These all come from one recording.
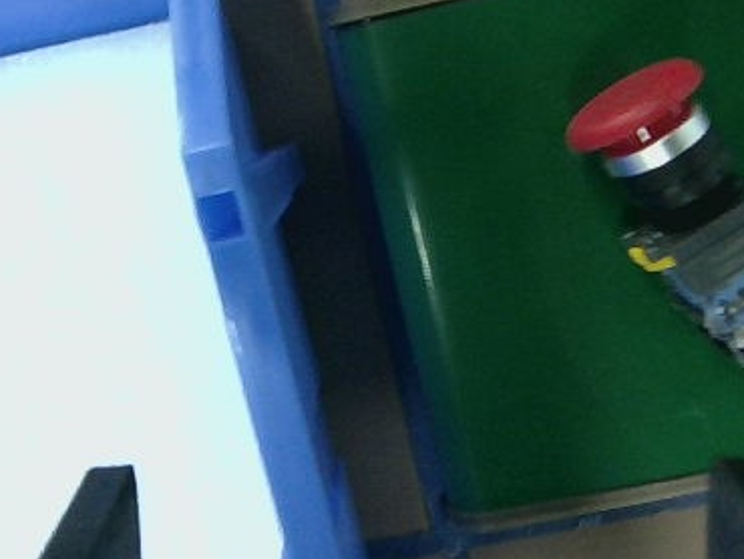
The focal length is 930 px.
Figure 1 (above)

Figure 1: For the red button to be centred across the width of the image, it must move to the left.
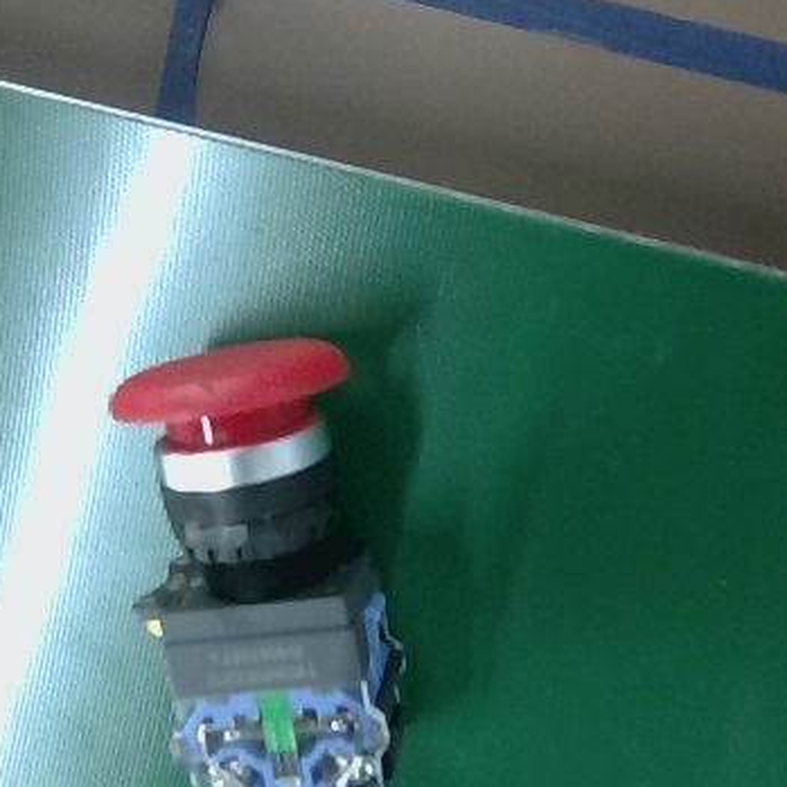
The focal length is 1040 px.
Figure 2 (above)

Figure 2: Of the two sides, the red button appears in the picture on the left.
